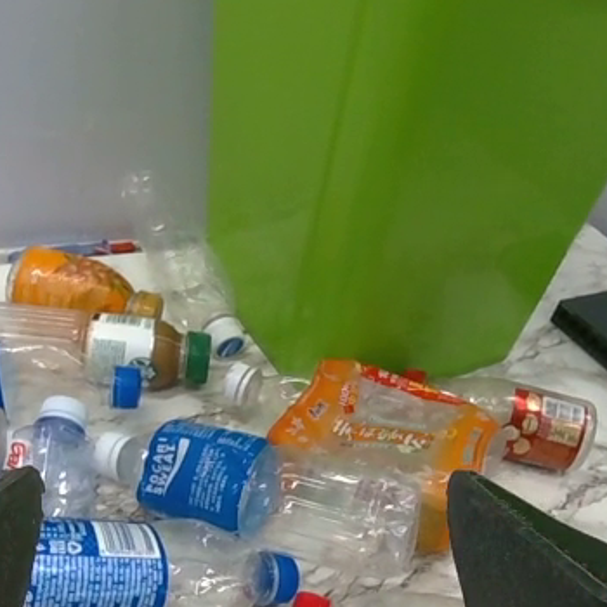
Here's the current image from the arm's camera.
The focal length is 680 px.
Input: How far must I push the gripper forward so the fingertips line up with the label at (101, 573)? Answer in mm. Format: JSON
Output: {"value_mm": 62}
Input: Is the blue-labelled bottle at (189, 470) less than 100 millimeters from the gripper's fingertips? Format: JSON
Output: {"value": false}
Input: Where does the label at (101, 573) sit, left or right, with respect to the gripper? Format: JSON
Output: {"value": "left"}
